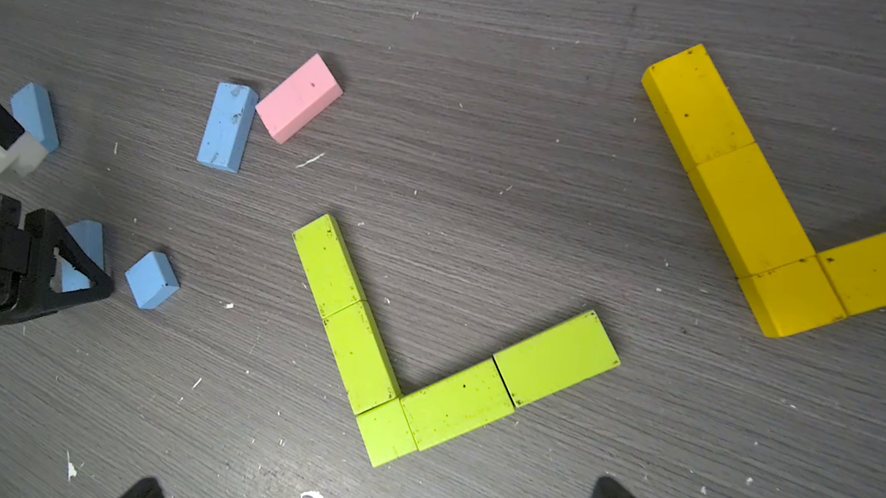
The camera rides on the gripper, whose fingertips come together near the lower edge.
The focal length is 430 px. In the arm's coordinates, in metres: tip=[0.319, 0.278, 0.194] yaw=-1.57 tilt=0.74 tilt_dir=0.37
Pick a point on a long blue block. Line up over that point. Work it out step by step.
Long blue block: at (226, 129)
Spot straight below the gripper: (477, 408)
Error right in the picture ≈ -0.181 m
Error up in the picture ≈ 0.181 m
Picture right, in the arm's axes = (cos(yaw), sin(yaw)) = (cos(-1.57), sin(-1.57)) = (0.001, -1.000)
Picture up, in the arm's axes = (-sin(yaw), cos(yaw)) = (1.000, 0.001)
Move = error right * picture right + error up * picture up = -0.181 * (0.001, -1.000) + 0.181 * (1.000, 0.001) = (0.181, 0.181) m
Goal = tip + move = (0.319, 0.278) + (0.181, 0.181) = (0.500, 0.459) m
Length of the move = sqrt(0.181^2 + 0.181^2) = 0.256 m
Lined up before moving (within 0.02 m)? 0.256 >= 0.02, so no
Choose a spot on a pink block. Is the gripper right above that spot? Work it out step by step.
Pink block: at (299, 99)
Spot straight below the gripper: (477, 408)
Error right in the picture ≈ -0.120 m
Error up in the picture ≈ 0.194 m
Picture right, in the arm's axes = (cos(yaw), sin(yaw)) = (cos(-1.57), sin(-1.57)) = (0.001, -1.000)
Picture up, in the arm's axes = (-sin(yaw), cos(yaw)) = (1.000, 0.001)
Move = error right * picture right + error up * picture up = -0.120 * (0.001, -1.000) + 0.194 * (1.000, 0.001) = (0.194, 0.120) m
Goal = tip + move = (0.319, 0.278) + (0.194, 0.120) = (0.513, 0.398) m
Length of the move = sqrt(0.194^2 + 0.120^2) = 0.228 m
Lined up (within 0.02 m)? 0.228 >= 0.02, so no
